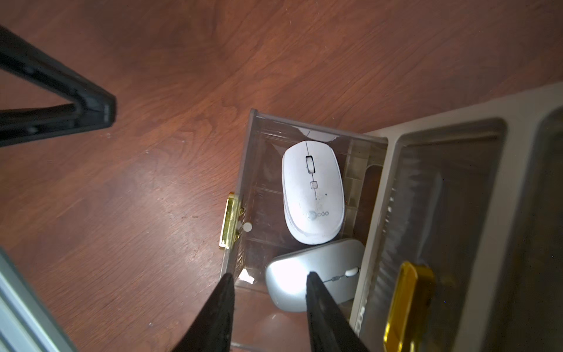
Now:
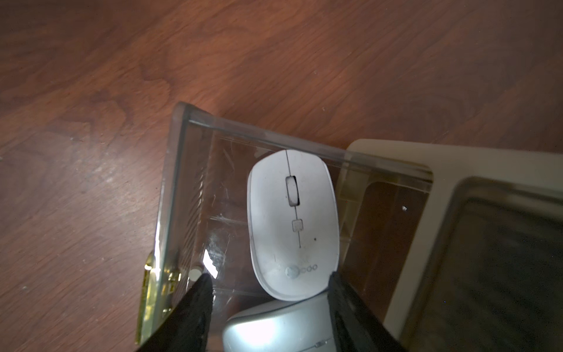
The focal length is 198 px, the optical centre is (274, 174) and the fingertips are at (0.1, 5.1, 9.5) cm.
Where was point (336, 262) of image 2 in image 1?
[342, 214]
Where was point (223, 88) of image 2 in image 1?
[268, 108]
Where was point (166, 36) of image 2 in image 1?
[236, 82]
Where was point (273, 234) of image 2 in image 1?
[298, 191]
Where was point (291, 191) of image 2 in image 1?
[309, 164]
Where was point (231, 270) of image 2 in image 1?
[272, 231]
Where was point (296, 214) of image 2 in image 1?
[312, 178]
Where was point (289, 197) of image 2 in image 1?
[308, 168]
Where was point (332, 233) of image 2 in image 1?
[338, 191]
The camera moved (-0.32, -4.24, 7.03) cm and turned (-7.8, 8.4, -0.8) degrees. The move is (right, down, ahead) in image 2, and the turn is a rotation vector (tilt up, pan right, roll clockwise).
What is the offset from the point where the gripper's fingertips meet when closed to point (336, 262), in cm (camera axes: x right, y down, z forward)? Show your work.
Same point in image 1: (342, 214)
Lens distortion: small
With the camera's turn undone = (342, 214) rotated by (7.8, -8.4, 0.8) degrees = (310, 186)
Shift in y = 186 − 262 = -76 px
Pixels from centre = 186 − 174 = 12 px
Depth = (focal length × move down − pixels from centre × move ahead) / shift = (198 × (-4.24) − 12 × 7.03) / (-76) = (-839.52 − 84.36) / (-76) = -923.88 / (-76) = 12.2 cm
Right of the camera ≈ 3.8 cm
Down from the camera ≈ 5.1 cm
From the fingertips = (right, down, depth) − fingertips = (3.8, 5.1, 12.2) − (0.1, 5.1, 9.5) = (3.7, 0.0, 2.7) cm
Would closing now pinch that exact spot? no
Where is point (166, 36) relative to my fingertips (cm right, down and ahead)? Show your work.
Same point in image 1: (236, 82)
Lens distortion: small
With the camera's turn undone = (236, 82) rotated by (7.8, -8.4, 0.8) degrees = (202, 41)
Shift in x = 202 − 166 = 36 px
Pixels from centre = 202 − 274 = -72 px
Depth = (focal length × move right − pixels from centre × move ahead) / shift = (198 × (-0.32) − (-72) × 7.03) / 36 = (-63.36 − (-506.16)) / 36 = 442.8 / 36 = 12.3 cm
Right of the camera ≈ -6.7 cm
Down from the camera ≈ -8.0 cm
From the fingertips = (right, down, depth) − fingertips = (-6.7, -8.0, 12.3) − (0.1, 5.1, 9.5) = (-6.8, -13.1, 2.8) cm
Would closing now pinch that exact spot? no
